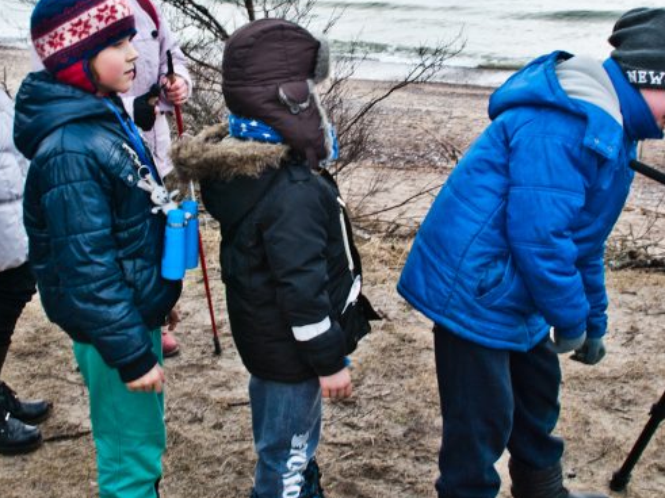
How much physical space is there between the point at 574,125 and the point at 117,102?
1.24 m

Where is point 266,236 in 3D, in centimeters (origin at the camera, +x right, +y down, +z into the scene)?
(-17, -3, 232)

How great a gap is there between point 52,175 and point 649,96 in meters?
1.54

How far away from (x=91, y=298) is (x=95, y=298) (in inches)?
0.4

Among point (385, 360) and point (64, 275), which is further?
point (385, 360)

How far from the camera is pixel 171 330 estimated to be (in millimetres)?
4534

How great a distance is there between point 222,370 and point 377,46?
67.3ft

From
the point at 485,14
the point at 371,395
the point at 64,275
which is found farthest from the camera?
the point at 485,14

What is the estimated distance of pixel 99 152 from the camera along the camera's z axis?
2.30 m

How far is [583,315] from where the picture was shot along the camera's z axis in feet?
7.96

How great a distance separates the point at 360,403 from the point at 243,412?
479 mm

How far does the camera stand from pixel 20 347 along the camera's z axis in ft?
14.2

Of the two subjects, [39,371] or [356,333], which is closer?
[356,333]

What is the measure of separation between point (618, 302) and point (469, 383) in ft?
8.02

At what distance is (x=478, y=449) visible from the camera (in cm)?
267

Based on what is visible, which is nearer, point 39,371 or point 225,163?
point 225,163

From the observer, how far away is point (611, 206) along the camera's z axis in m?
2.54

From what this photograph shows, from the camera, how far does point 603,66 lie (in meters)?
2.46

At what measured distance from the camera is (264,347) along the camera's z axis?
2490mm

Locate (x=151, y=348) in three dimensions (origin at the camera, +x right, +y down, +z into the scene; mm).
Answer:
(-468, 256, 2386)

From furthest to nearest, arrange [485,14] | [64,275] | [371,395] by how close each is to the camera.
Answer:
[485,14]
[371,395]
[64,275]

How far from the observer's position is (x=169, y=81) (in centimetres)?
368

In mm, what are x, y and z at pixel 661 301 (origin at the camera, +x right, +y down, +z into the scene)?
(1670, 263, 4773)
